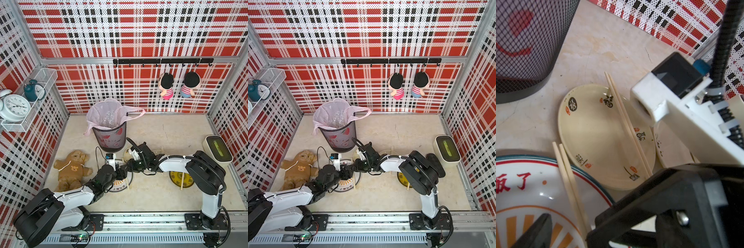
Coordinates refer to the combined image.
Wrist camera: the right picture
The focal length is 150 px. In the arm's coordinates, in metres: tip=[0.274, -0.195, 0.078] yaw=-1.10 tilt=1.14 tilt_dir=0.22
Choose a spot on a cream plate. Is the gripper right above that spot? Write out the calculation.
Cream plate: pixel (595, 131)
Going straight down, the gripper lands at: (578, 227)
Offset right in the picture ≈ 0.021 m
Offset up in the picture ≈ 0.109 m
Picture right, in the arm's axes = (cos(yaw), sin(yaw)) = (cos(-1.10), sin(-1.10)) = (0.454, -0.891)
Picture up, in the arm's axes = (-sin(yaw), cos(yaw)) = (0.891, 0.454)
Move = offset right × picture right + offset up × picture up = 0.021 × (0.454, -0.891) + 0.109 × (0.891, 0.454) = (0.107, 0.031) m
Target = tip + move = (0.274, -0.195) + (0.107, 0.031) = (0.381, -0.164) m
Distance to move = √(0.107² + 0.031²) = 0.111 m
Lined up (within 0.02 m)? 0.111 ≥ 0.02, so no
